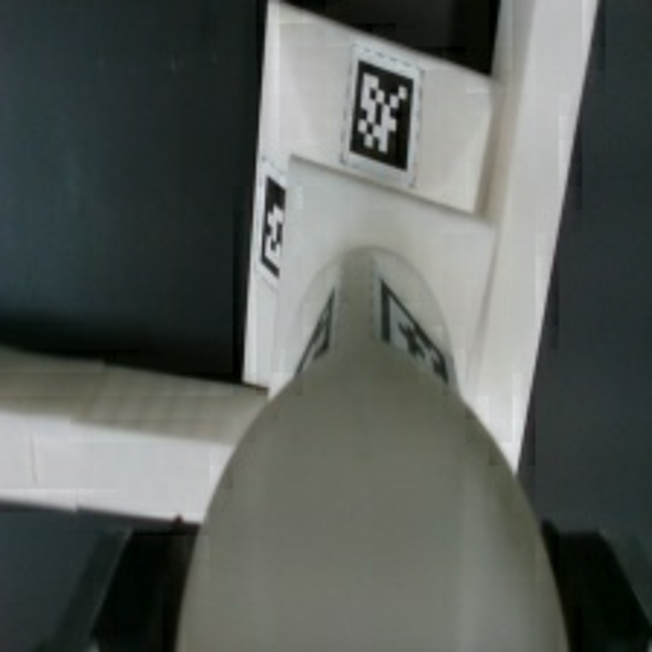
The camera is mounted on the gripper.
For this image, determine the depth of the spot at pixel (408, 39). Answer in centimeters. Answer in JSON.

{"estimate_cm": 17.6}

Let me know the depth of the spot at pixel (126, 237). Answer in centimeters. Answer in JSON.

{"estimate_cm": 18.8}

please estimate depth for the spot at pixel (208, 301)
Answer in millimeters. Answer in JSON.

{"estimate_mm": 194}

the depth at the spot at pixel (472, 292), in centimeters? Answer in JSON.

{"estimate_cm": 13.2}

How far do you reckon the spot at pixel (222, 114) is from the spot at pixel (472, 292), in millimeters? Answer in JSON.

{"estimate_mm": 104}

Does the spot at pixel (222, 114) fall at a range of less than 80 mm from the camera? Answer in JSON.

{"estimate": false}

